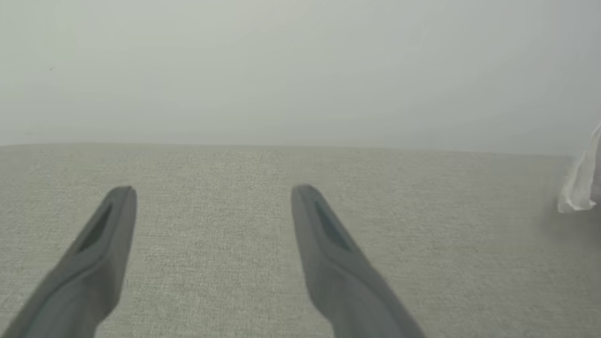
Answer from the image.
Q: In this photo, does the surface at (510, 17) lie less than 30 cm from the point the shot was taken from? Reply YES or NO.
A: NO
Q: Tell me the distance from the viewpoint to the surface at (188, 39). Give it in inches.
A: 21.3 in
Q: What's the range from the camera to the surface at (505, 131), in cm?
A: 65.7 cm
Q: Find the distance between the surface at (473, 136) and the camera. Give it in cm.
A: 65.7 cm
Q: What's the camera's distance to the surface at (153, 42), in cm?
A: 53.6 cm
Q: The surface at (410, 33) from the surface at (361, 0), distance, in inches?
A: 3.2 in
